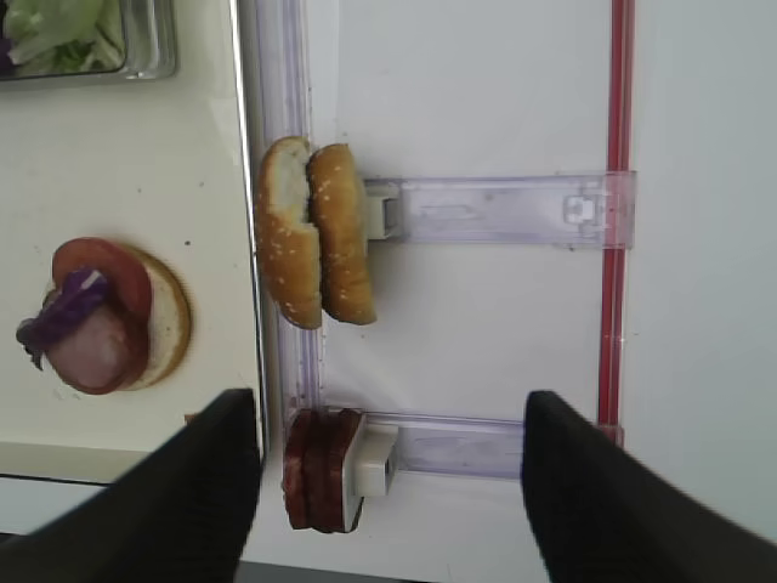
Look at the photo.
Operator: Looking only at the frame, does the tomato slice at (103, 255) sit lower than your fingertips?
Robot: no
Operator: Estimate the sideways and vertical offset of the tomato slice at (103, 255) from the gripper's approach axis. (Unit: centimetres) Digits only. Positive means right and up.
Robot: -15.4, -3.5
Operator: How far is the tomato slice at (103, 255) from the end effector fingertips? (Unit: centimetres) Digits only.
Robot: 25.9
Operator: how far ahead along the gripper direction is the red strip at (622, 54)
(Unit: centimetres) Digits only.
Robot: 20.3
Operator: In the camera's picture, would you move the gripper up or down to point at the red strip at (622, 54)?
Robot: up
